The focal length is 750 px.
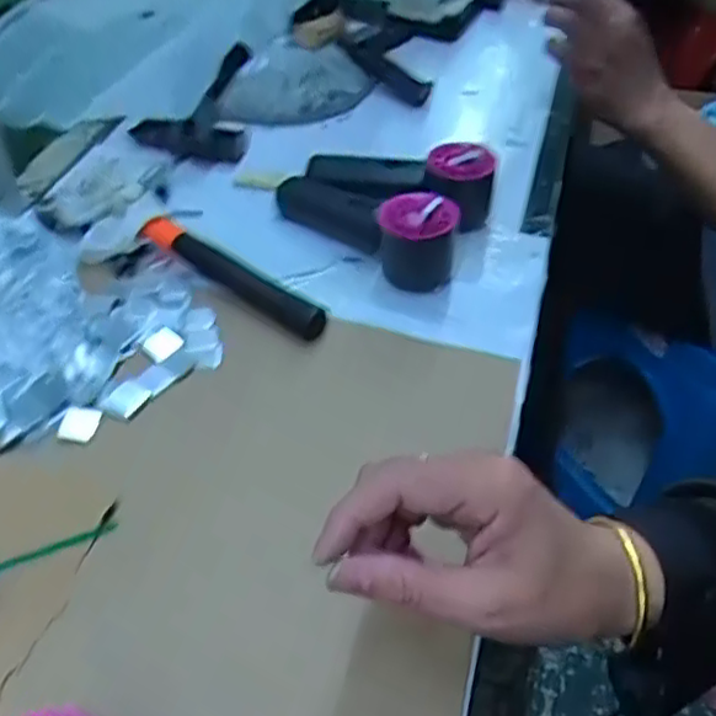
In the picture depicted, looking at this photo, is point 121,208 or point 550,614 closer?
point 550,614

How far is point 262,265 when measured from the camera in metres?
0.59

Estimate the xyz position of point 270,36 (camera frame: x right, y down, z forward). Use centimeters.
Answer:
(-9.3, -33.9, 79.4)

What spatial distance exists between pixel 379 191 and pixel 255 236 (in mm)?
107

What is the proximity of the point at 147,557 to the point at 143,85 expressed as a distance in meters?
0.52

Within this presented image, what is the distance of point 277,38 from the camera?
2.610 ft

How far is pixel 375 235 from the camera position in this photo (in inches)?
22.93

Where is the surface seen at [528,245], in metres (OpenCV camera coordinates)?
(0.139, -0.092, 0.617)

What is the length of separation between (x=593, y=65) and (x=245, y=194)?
335mm

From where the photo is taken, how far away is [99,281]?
0.56 m

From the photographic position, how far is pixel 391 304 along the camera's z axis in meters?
0.56

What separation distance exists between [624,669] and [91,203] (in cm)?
45.8

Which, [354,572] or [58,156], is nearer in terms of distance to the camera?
[354,572]

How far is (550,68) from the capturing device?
0.73m

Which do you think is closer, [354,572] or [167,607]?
[354,572]

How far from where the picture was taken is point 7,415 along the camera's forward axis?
444 mm

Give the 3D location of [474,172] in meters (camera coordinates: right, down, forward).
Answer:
(0.095, -0.151, 0.617)

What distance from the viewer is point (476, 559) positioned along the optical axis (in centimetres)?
31.9

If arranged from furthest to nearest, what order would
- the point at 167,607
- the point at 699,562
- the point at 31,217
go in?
the point at 31,217
the point at 167,607
the point at 699,562

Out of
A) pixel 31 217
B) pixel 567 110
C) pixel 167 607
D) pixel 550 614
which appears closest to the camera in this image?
pixel 550 614

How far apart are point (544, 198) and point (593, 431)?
0.84m

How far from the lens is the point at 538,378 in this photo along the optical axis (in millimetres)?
1352

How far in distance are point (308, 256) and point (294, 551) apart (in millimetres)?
228
